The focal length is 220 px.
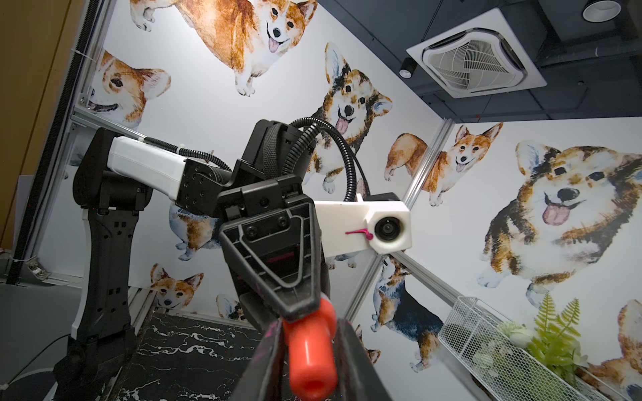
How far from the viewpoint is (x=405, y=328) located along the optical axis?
0.740m

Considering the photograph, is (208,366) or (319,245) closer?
(319,245)

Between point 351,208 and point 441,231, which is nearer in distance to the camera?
point 351,208

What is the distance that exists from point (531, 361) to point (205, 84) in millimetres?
886

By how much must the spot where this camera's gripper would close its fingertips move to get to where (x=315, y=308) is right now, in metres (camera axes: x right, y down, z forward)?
(0.001, -0.008, 0.003)

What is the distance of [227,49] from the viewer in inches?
23.04

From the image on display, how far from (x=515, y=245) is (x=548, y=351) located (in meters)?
0.258

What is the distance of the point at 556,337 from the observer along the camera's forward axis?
1.286 feet

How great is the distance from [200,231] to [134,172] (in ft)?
1.317

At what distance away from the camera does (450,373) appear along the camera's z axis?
597 mm

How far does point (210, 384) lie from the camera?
1.726 ft

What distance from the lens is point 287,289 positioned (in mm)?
108

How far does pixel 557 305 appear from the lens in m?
0.483

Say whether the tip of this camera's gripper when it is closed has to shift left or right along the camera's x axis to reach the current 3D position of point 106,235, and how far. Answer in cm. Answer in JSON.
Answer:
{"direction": "left", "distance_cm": 33.4}

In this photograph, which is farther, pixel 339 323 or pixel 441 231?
pixel 441 231

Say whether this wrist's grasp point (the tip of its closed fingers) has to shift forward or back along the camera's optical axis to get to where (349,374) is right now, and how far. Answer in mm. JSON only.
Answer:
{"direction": "back", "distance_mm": 26}

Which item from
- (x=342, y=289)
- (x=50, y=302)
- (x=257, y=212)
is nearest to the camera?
(x=257, y=212)

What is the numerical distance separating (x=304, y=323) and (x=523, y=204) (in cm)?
74.8

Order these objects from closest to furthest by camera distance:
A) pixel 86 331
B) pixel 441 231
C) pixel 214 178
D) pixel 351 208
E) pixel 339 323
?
pixel 339 323 < pixel 351 208 < pixel 214 178 < pixel 86 331 < pixel 441 231

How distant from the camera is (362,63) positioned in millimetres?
703

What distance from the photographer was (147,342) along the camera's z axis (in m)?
0.546

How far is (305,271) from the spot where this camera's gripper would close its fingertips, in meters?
0.028

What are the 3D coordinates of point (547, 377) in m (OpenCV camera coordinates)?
(0.394, 0.271, 0.373)

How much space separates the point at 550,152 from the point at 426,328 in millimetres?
558

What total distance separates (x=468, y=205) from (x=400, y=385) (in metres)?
0.567

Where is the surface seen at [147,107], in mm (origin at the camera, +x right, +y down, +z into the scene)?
(-412, -225, 563)

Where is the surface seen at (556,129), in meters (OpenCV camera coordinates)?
(0.638, -0.179, 0.582)
